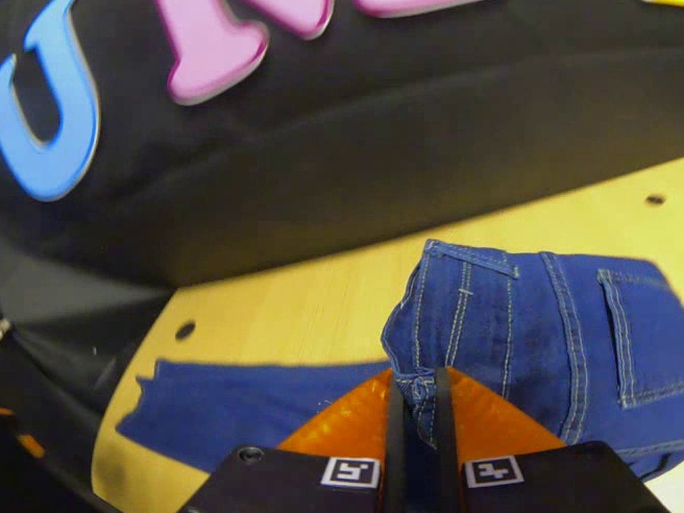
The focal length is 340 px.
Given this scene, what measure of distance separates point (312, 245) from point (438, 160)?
242mm

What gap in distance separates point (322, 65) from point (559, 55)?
257mm

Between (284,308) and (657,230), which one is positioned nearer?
(657,230)

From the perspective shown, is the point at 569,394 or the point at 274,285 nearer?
the point at 569,394

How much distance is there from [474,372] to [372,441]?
0.221 ft

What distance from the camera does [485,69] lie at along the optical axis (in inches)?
10.56

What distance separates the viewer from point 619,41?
19.7 centimetres

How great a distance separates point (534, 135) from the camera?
0.322 meters

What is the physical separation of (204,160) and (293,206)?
0.460ft

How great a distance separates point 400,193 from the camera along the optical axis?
1.354 ft

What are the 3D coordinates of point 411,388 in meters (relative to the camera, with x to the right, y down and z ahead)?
(0.027, 0.064, 0.130)

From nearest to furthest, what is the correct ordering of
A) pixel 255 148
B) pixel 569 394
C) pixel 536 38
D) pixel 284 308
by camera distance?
pixel 569 394
pixel 536 38
pixel 255 148
pixel 284 308

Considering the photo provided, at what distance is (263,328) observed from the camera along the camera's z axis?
48.4 centimetres

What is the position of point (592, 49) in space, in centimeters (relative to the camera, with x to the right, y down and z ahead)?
(26.4, -25.6, 21.7)

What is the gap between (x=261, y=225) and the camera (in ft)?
1.572

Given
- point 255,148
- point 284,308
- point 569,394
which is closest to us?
point 569,394

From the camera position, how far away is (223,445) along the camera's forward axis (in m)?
0.300

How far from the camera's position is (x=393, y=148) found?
0.360 m

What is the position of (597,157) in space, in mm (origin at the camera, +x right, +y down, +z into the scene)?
(337, -144, 329)

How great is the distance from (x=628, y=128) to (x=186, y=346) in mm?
803

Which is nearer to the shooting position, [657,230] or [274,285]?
[657,230]

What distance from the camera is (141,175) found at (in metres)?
0.411

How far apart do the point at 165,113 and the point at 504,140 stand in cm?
41.4
